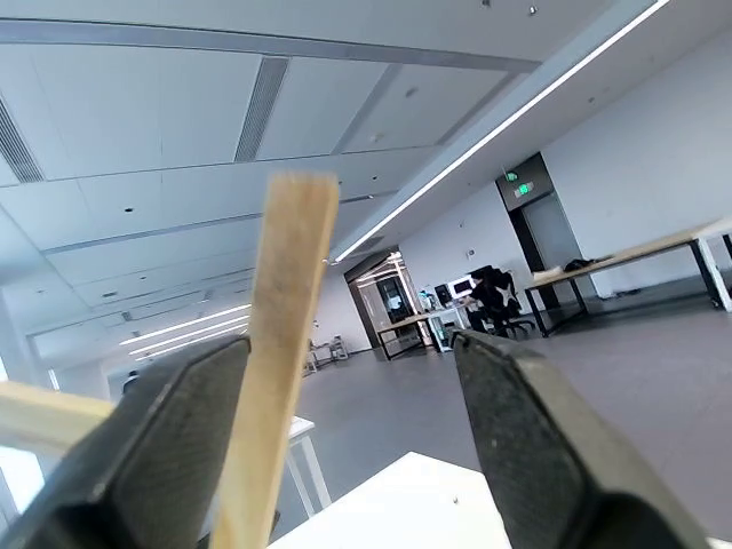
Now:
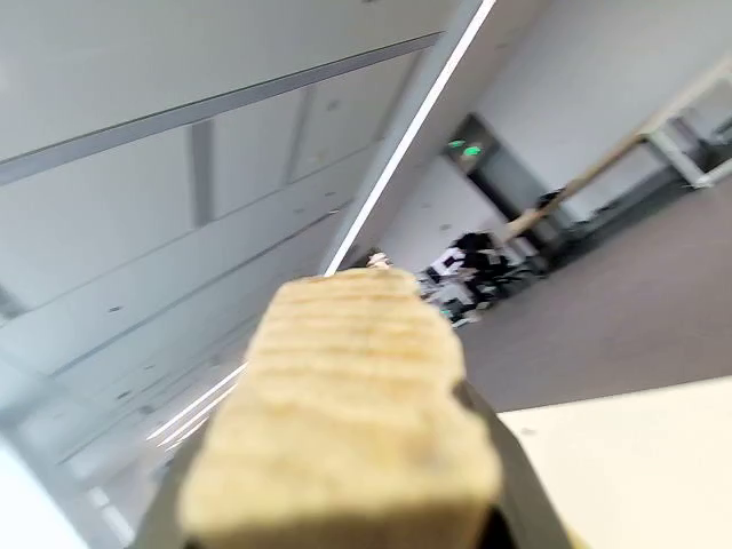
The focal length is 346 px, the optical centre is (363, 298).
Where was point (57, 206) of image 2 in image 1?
[109, 90]
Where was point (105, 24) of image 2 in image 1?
out of view
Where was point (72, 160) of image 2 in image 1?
[140, 51]
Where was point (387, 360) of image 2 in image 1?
moved
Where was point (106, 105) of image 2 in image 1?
[193, 9]
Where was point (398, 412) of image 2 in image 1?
moved
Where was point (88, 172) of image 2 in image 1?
[151, 68]
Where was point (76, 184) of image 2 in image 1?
[135, 76]
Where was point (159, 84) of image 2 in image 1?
[252, 7]
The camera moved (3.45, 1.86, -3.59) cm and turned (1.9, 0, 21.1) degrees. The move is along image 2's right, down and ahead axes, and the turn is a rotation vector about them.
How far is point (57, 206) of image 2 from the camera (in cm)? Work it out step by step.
In image 1: (109, 90)
Lens distortion: small
Corrected for the turn = (109, 90) rotated by (-1.9, 0, -21.1) degrees = (58, 208)
Shift in y = 208 − 206 = 2 px, too small to triangulate
Depth by eye ≈ 170.7 cm
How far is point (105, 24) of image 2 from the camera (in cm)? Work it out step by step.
In image 1: out of view, so can't triangulate
Depth by eye ≈ 128.2 cm
